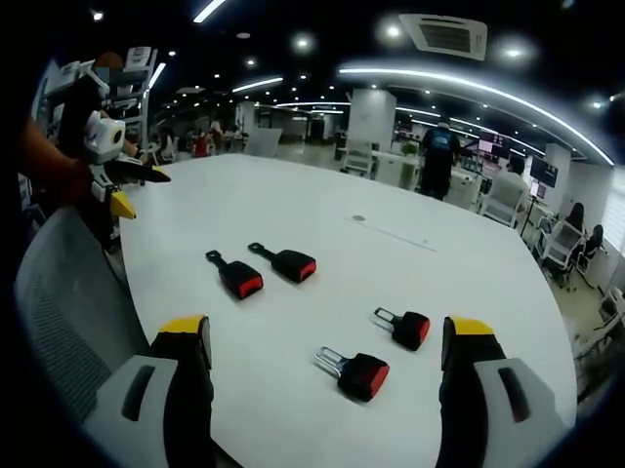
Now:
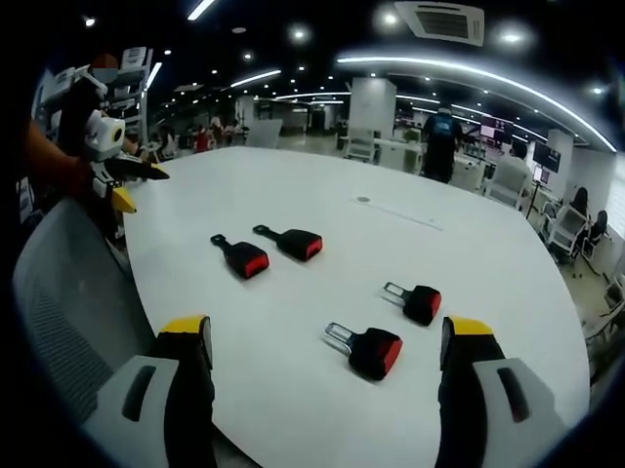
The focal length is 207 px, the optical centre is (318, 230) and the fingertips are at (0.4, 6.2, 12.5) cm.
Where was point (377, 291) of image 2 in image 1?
[368, 315]
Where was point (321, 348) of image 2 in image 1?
[312, 370]
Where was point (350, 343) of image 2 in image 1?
[339, 367]
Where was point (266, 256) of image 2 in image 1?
[260, 278]
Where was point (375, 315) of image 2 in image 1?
[365, 340]
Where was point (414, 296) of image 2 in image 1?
[403, 322]
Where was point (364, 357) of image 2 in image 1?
[352, 381]
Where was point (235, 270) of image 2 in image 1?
[230, 290]
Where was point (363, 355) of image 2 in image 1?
[352, 379]
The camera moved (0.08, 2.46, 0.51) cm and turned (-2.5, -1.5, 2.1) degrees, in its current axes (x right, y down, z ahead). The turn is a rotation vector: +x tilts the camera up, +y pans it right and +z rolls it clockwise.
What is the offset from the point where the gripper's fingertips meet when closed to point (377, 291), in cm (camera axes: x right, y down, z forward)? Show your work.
In image 1: (368, 315)
Lens distortion: too large to triangulate
Estimated depth: about 29.2 cm
Right of the camera: about 8.8 cm
Down from the camera: about 9.1 cm
From the fingertips = (right, down, depth) - fingertips = (8.8, 9.1, 29.2) - (0.4, 6.2, 12.5) = (8.4, 2.9, 16.7) cm
Between the fingers? no
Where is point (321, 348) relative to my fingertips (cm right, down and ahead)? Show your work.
In image 1: (312, 370)
Lens distortion: too large to triangulate
Estimated depth: about 20.8 cm
Right of the camera: about 0.4 cm
Down from the camera: about 13.5 cm
From the fingertips = (right, down, depth) - fingertips = (0.4, 13.5, 20.8) - (0.4, 6.2, 12.5) = (0.0, 7.3, 8.3) cm
Between the fingers? no
